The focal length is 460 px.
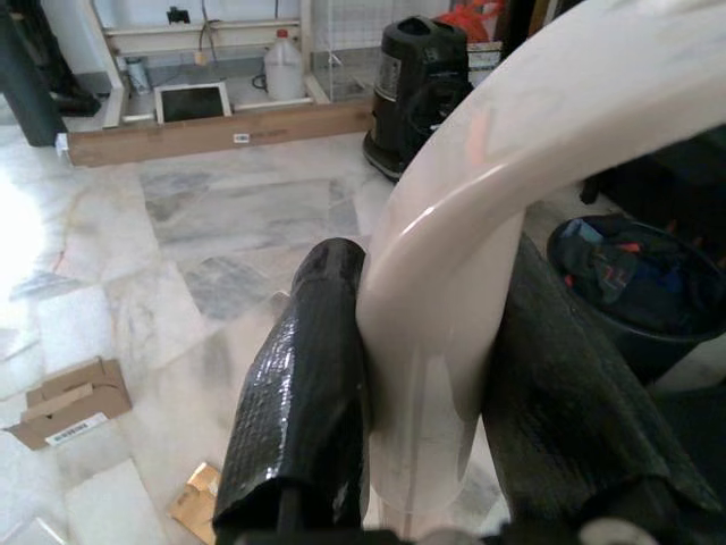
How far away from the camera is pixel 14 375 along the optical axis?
35.07 inches

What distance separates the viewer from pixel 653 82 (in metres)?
0.07

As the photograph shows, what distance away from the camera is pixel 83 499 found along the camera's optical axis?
2.404ft

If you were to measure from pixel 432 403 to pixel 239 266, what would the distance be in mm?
1108

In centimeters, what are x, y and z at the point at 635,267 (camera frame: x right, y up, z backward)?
(46.6, -0.3, -77.6)

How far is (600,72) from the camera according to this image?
0.256 ft

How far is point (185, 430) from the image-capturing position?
2.686ft

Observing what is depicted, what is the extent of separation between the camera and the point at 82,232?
1.22 m

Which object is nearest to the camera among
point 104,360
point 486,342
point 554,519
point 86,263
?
point 486,342

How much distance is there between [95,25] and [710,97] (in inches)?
76.22

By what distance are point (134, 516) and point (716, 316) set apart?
0.99 metres

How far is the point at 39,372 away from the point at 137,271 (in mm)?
305

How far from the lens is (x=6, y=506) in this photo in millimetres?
723

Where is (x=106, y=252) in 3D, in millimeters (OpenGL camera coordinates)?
(-659, 34, -1160)

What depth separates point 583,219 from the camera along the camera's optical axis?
855mm

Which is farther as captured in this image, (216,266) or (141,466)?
(216,266)

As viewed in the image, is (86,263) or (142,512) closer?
(142,512)

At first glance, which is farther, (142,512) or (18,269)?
(18,269)

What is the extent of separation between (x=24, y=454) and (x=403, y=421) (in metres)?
0.97

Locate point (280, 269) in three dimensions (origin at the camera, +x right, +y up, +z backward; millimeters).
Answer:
(-206, -9, -1130)

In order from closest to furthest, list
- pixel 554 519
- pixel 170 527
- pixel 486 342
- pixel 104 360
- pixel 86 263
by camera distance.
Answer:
pixel 486 342 < pixel 554 519 < pixel 170 527 < pixel 104 360 < pixel 86 263

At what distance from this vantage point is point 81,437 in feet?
2.64

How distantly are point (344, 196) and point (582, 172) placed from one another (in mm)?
1299
